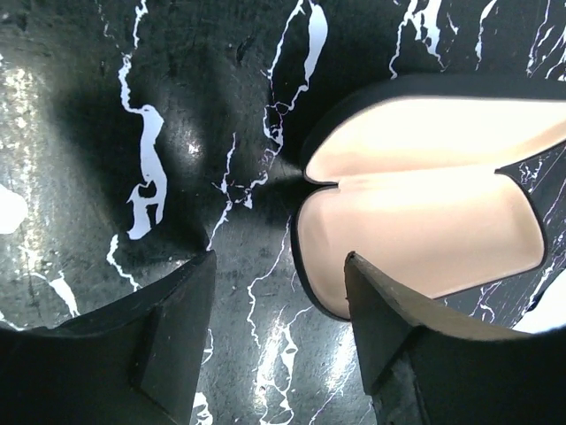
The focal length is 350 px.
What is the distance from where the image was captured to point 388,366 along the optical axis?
3.55 inches

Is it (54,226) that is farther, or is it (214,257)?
(214,257)

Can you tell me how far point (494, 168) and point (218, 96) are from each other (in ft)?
0.528

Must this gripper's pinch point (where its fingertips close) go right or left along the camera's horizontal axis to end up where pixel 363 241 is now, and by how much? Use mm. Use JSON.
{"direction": "right", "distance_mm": 39}

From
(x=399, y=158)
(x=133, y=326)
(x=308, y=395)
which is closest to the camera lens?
(x=133, y=326)

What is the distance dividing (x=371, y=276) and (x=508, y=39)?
0.501 ft

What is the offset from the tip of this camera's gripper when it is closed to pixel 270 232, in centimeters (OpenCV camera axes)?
(-0.5, -1.1, 1.5)

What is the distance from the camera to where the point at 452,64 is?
167 millimetres

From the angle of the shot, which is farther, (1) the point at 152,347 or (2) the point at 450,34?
(2) the point at 450,34

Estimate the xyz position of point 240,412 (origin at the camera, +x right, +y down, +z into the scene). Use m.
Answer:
(-0.027, 0.121, 0.211)

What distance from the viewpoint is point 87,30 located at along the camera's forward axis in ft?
0.341

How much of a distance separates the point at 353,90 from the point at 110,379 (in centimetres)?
13.7

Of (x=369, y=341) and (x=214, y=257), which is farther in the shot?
(x=214, y=257)

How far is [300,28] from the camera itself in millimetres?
130

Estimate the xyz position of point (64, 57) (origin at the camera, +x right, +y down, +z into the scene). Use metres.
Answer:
(-0.067, -0.049, 0.104)

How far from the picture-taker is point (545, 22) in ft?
0.593

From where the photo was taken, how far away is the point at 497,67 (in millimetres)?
180

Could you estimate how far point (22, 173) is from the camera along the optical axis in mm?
112

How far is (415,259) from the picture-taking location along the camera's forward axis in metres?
0.167

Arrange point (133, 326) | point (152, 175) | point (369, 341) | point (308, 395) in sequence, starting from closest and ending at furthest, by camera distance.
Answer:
point (133, 326), point (369, 341), point (152, 175), point (308, 395)

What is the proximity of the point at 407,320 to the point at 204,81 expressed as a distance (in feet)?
0.337

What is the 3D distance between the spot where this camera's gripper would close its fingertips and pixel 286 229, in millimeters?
22

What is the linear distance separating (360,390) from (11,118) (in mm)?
264

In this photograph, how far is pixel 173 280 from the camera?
0.109 m

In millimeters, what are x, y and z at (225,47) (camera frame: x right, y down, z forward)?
(-21, -60, 122)

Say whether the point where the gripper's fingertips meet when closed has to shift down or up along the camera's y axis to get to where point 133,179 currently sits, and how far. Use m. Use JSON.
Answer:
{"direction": "up", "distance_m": 0.033}

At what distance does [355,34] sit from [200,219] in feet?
0.326
